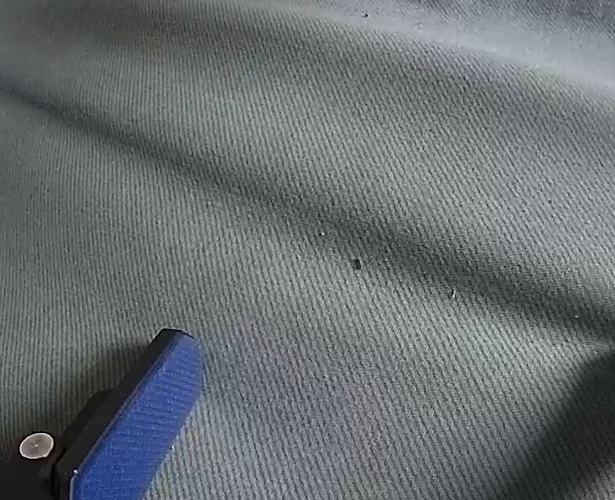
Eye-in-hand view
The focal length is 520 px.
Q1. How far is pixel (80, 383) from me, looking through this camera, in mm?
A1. 124

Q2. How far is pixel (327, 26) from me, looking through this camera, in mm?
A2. 165

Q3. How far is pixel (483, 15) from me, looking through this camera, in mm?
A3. 154

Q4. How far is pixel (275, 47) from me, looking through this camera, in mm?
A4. 165

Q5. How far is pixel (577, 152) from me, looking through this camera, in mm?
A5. 124

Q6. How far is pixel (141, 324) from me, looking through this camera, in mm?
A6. 128

